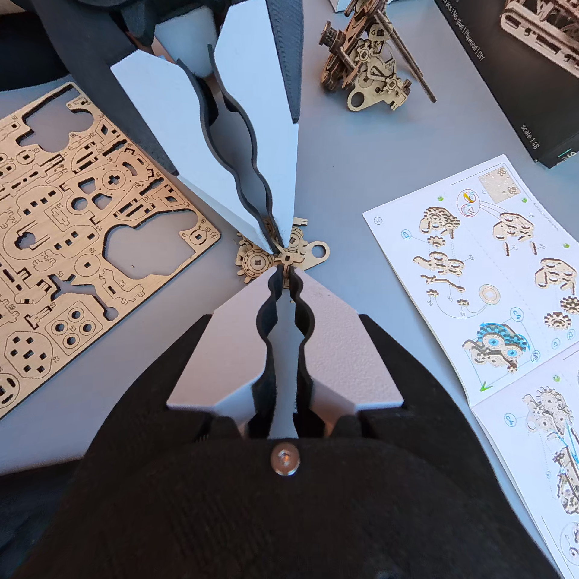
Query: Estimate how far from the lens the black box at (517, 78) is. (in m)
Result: 0.196m
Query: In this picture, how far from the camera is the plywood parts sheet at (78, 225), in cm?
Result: 16.1cm
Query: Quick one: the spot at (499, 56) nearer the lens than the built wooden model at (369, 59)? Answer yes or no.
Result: no
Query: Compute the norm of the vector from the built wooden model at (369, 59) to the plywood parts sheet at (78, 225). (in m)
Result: 0.227m
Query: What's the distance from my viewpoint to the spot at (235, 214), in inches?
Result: 5.0in
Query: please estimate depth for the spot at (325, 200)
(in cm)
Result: 18.3cm
